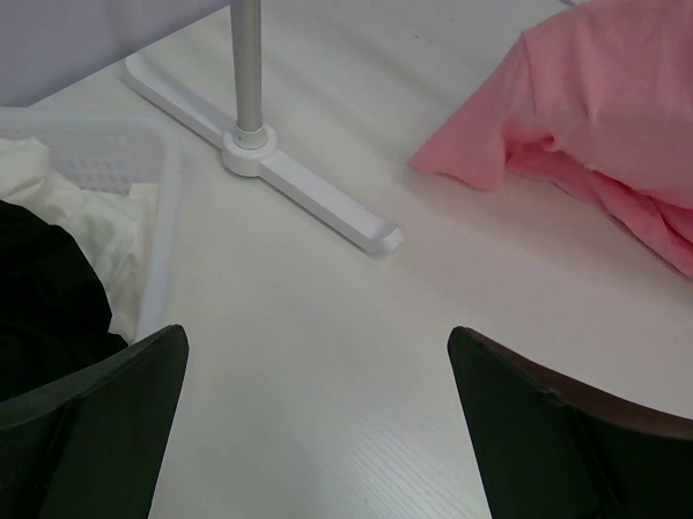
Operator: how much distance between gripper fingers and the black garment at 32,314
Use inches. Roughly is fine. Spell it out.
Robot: eight inches
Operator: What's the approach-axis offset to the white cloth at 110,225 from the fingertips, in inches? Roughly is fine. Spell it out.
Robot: seven inches
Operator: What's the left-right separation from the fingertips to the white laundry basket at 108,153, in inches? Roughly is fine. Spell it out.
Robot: left seven inches
